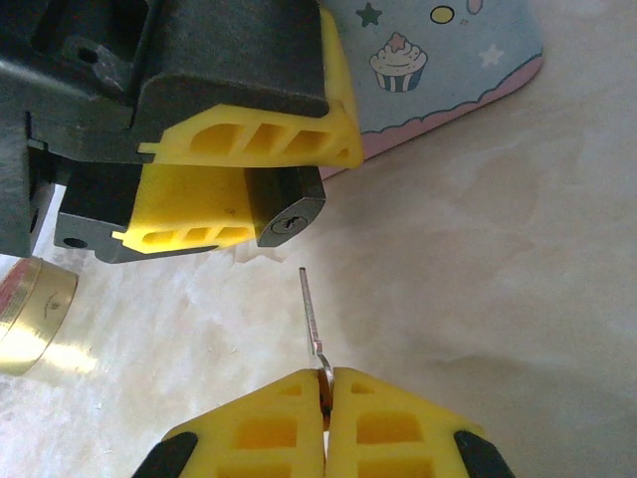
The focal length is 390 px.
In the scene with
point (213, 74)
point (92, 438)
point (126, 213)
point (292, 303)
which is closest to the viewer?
point (213, 74)

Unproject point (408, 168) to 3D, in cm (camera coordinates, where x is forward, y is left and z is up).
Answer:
(14.0, -3.2, 2.7)

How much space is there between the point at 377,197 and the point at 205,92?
85 millimetres

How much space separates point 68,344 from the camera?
0.285 meters

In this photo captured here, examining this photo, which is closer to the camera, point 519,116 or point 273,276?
point 519,116

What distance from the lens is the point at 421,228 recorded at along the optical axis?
0.405ft

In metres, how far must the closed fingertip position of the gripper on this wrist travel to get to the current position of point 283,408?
0.023

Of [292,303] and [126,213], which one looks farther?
[292,303]

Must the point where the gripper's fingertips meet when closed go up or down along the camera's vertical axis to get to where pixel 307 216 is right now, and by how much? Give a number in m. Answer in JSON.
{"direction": "up", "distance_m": 0.043}

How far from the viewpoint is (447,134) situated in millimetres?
136

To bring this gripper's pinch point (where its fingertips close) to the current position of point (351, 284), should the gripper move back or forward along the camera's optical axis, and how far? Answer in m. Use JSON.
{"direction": "forward", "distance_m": 0.038}

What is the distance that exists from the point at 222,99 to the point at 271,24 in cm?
2.5

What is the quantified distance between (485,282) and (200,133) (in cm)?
7.8

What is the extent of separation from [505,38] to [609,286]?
9.1 centimetres

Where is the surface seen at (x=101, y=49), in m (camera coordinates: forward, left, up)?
(0.066, 0.037, 0.033)

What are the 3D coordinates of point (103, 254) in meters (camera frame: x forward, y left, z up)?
(0.114, 0.063, -0.003)

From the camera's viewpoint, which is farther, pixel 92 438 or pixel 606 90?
pixel 92 438

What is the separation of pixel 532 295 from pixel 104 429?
20.2 cm

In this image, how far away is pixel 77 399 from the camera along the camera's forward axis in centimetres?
22.8

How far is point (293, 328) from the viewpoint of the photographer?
0.140 metres

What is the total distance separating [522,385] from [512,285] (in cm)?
2.4

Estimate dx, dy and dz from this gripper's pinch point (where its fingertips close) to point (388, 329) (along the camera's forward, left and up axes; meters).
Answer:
(0.020, -0.020, 0.010)

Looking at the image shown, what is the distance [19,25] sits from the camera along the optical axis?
0.060 meters

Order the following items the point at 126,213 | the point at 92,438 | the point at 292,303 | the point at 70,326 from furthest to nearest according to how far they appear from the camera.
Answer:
the point at 70,326 > the point at 92,438 > the point at 292,303 > the point at 126,213

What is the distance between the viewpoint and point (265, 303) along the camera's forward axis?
15.7 cm

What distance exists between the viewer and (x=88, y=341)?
262 mm

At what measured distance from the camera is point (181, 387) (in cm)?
16.5
